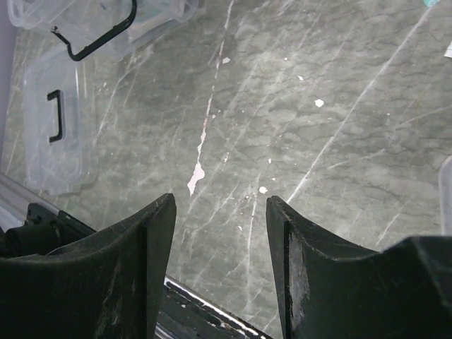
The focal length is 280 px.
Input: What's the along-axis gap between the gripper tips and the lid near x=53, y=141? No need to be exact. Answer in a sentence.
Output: In the pointing direction, the distance still to close between the jaws and the lid near x=53, y=141 is 216 mm.
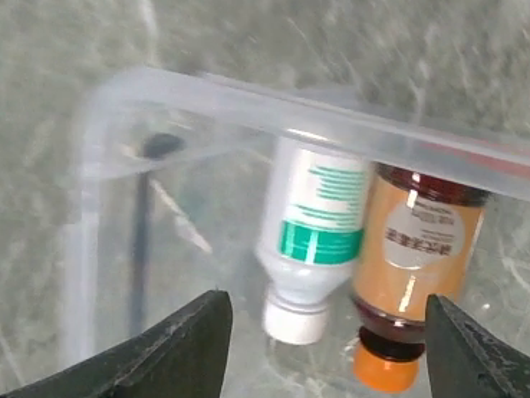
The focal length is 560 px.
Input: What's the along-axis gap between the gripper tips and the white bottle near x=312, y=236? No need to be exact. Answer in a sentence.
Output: In the pointing direction, the distance still to close between the jaws and the white bottle near x=312, y=236 is 61 mm.
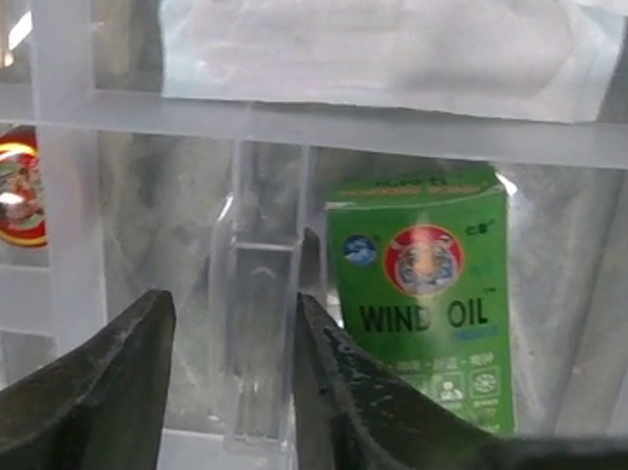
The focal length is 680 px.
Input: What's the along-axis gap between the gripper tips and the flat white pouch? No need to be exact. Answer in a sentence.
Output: In the pointing direction, the distance still to close between the jaws and the flat white pouch is 33 mm.
